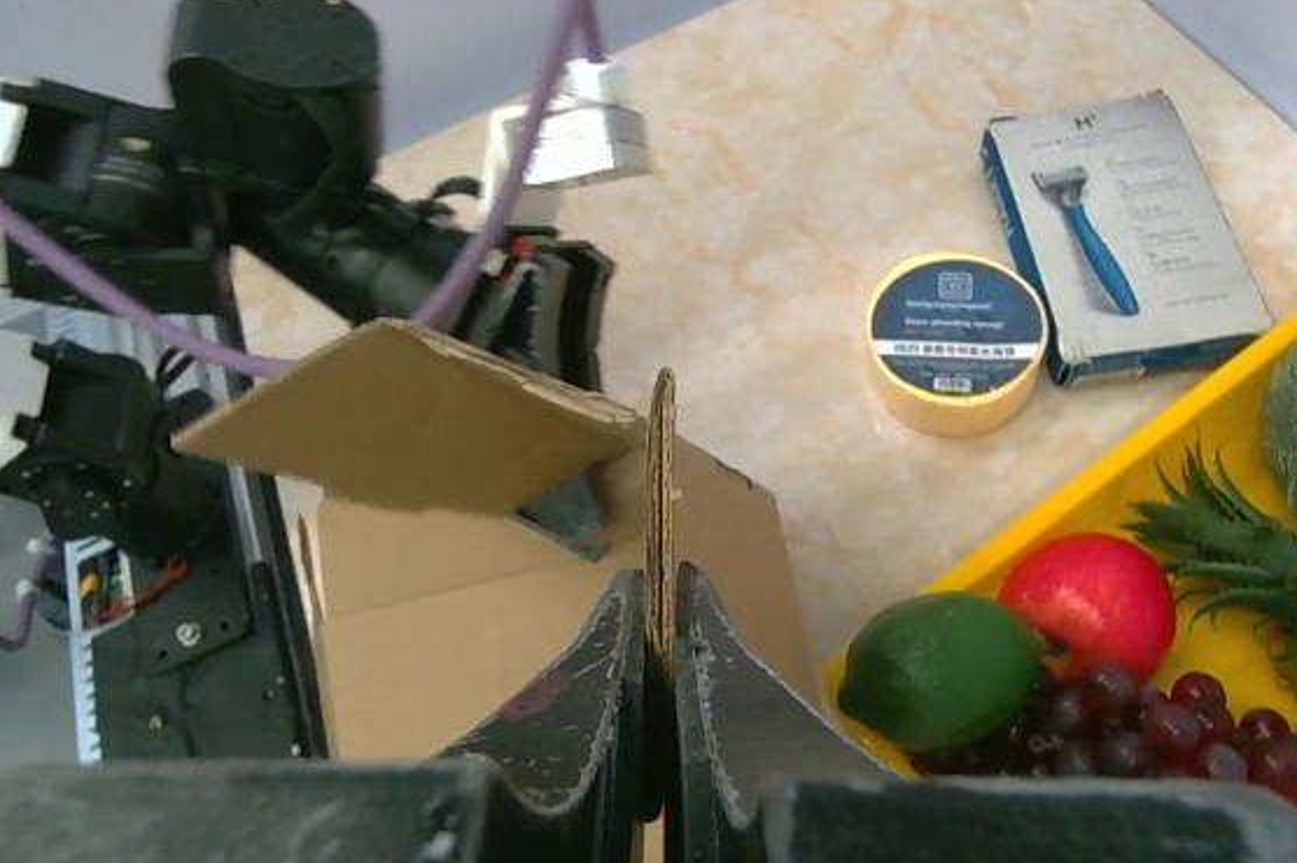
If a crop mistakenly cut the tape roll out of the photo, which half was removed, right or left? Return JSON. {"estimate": "right"}
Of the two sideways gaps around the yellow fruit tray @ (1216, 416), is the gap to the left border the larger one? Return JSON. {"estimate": "yes"}
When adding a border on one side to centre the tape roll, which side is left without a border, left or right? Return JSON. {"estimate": "left"}
